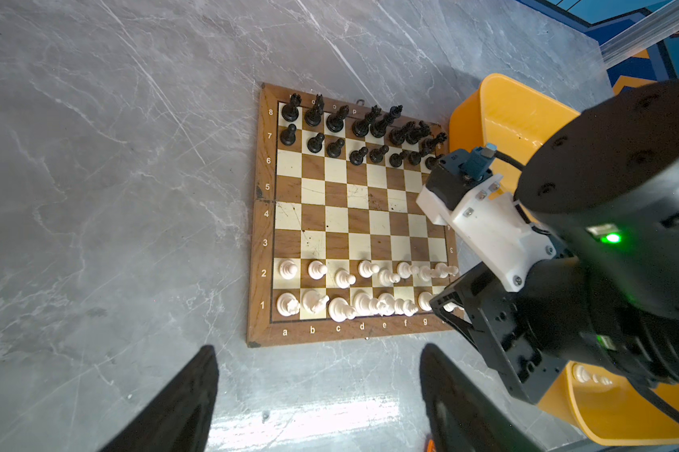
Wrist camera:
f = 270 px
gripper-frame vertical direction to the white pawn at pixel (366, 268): Down.
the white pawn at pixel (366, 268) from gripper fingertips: 18 cm.
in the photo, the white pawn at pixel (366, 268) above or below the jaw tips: Above.
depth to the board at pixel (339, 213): 28 cm.
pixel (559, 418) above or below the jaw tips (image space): Below.
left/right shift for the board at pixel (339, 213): Right: 2 cm.
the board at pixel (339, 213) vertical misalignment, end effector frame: Down: 5 cm.
